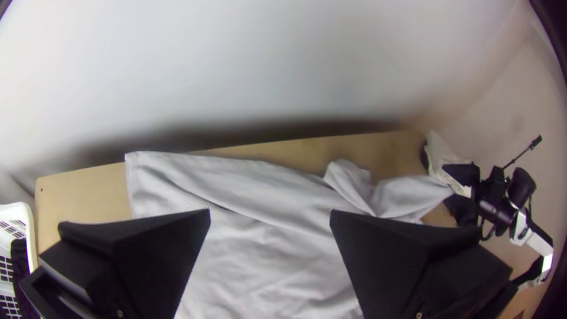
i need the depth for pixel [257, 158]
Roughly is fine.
37 cm.
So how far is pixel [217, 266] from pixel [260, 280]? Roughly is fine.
7 cm.
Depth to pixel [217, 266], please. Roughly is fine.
26 cm.
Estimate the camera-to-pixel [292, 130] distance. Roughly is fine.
58 cm.
